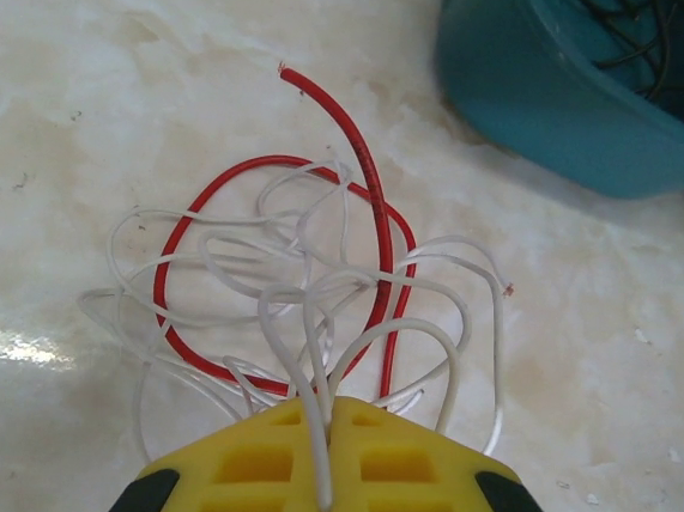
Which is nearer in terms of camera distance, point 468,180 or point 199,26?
point 199,26

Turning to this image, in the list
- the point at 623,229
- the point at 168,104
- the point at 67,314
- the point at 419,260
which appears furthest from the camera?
the point at 623,229

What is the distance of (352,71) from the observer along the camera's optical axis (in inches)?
7.80

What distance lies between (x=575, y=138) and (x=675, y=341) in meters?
0.13

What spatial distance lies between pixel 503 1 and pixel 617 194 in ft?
0.38

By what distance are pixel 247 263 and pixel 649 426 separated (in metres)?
0.20

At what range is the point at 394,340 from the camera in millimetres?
176

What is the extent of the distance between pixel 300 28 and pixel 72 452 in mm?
173

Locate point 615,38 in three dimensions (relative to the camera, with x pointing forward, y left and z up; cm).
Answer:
(27.3, -15.7, 12.5)

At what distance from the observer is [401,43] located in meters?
0.21

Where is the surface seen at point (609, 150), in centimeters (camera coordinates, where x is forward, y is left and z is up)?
(18.8, -10.5, 4.2)

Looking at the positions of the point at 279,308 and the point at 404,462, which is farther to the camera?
the point at 279,308

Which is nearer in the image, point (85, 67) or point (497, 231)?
point (85, 67)

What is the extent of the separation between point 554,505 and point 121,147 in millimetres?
211

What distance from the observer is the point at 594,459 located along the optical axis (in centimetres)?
20.3

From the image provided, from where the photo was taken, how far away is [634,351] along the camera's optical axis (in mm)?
227

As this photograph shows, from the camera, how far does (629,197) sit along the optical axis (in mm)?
228

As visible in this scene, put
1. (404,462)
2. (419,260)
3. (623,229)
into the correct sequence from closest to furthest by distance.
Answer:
(404,462), (419,260), (623,229)

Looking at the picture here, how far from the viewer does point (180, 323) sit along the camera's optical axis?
0.489 feet

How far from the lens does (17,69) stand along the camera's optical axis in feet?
0.48

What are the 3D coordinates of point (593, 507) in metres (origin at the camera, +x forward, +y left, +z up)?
(0.197, -0.103, -0.103)

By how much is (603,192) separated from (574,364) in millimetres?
83

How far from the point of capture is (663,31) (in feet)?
0.88
